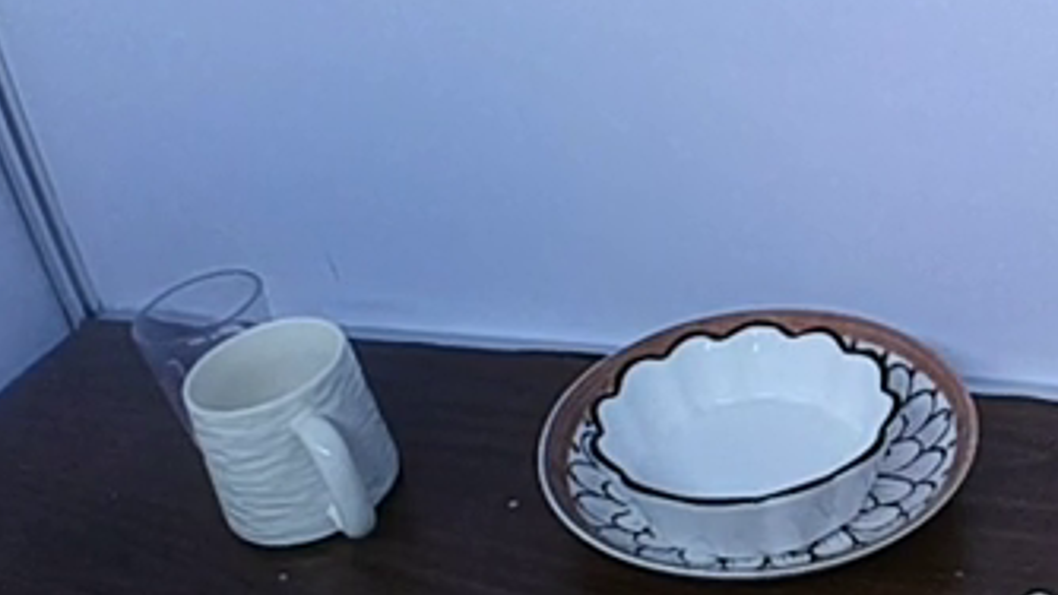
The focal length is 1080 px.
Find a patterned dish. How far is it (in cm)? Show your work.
Location: (929, 438)
Opposite edges: (540, 444), (974, 444)
Apparent size = 974 - 540 = 434 px
Real size ~ 20.2 cm
Depth = focal length * real size / apparent size = 1080 * 20.2 / 434 = 50.3 cm
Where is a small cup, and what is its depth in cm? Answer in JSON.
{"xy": [289, 425], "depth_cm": 50.2}
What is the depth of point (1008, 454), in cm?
51.3
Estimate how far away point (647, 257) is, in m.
0.63
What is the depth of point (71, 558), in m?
0.57
